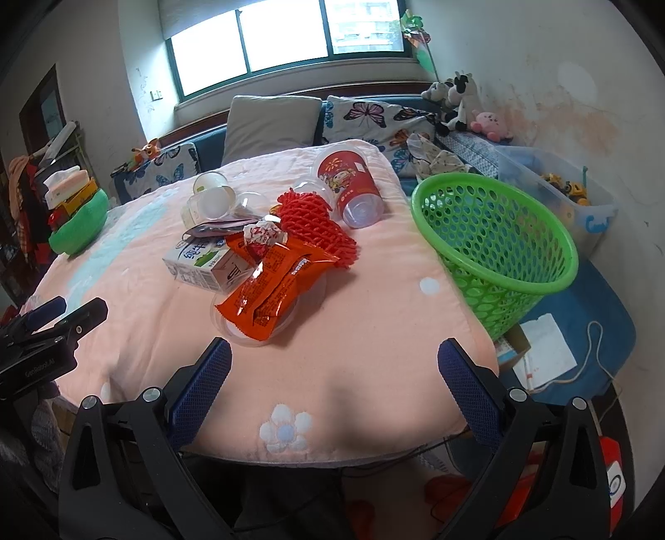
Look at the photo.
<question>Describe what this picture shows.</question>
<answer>Black gripper jaws reach toward a table with a pale pink cover, holding a pile of packets, cups and other items beside a green basket, with a sofa and a window behind.</answer>
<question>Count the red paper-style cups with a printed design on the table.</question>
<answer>There is one red printed cup.</answer>
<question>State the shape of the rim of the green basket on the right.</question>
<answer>The basket's rim is round.</answer>
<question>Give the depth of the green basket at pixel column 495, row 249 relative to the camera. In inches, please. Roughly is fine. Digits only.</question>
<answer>17</answer>
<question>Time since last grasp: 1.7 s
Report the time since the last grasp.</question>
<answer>1.7 s</answer>
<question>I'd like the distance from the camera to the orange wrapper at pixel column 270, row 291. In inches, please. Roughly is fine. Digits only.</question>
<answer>9</answer>
